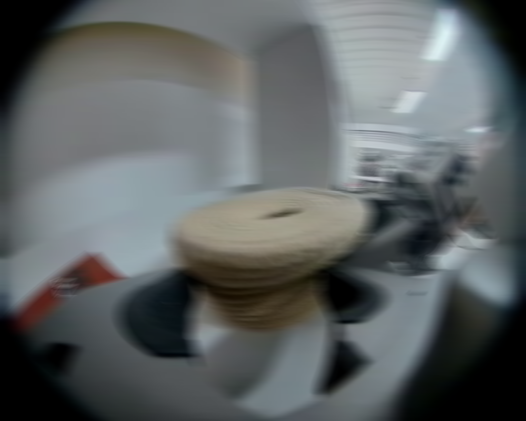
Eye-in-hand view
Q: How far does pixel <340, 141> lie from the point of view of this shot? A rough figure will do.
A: 37 centimeters.
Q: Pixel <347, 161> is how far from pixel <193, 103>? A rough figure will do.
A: 54 centimeters.
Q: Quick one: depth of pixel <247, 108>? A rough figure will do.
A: 41 centimeters.
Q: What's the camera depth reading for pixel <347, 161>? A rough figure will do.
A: 39 centimeters.
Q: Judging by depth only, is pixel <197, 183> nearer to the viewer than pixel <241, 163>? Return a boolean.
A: True
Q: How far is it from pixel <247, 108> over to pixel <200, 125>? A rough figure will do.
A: 22 centimeters.
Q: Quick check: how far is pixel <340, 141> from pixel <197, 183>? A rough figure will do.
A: 51 centimeters.
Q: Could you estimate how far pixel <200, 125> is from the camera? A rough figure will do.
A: 30 centimeters.
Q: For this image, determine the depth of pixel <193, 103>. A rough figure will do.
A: 26 centimeters.
